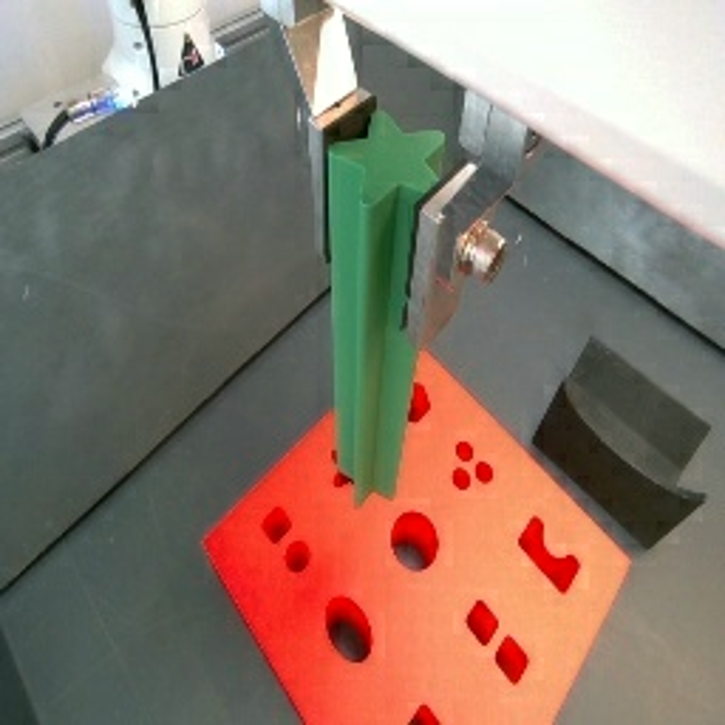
Input: Which is further into the scene, point x=567, y=236 or point x=106, y=463?
Output: point x=567, y=236
Input: is the red block @ x=312, y=553 more distant from the lens than point x=412, y=165
Output: yes
Input: How far does point x=94, y=661 lie from the point of view of this shot?
Output: 13.1 in
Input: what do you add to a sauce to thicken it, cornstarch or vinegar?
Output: cornstarch
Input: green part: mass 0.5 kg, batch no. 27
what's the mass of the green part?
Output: 0.5 kg
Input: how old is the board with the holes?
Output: Can't tell its age from a photo.
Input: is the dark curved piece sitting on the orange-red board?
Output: No, it's on the grey surface beside the board.
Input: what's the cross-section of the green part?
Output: It's a six-pointed star.
